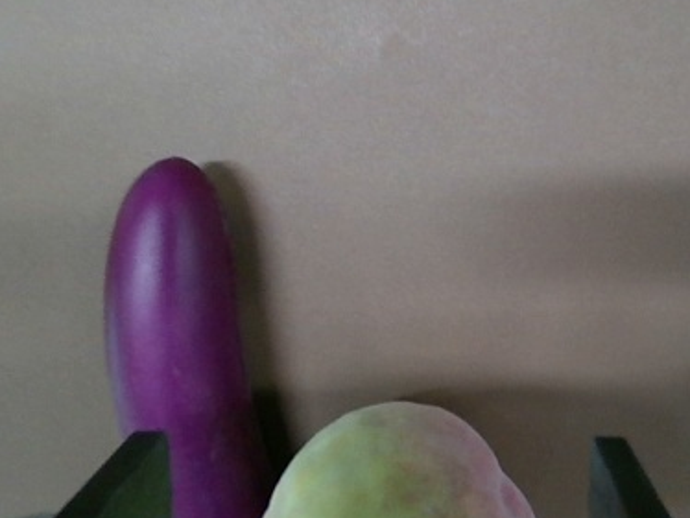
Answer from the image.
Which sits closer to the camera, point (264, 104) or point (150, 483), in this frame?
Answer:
Should be point (150, 483).
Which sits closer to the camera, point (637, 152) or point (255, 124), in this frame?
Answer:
Should be point (637, 152).
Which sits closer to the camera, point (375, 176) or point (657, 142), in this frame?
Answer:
Should be point (657, 142).
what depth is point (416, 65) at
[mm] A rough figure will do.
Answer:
Maybe 213 millimeters.
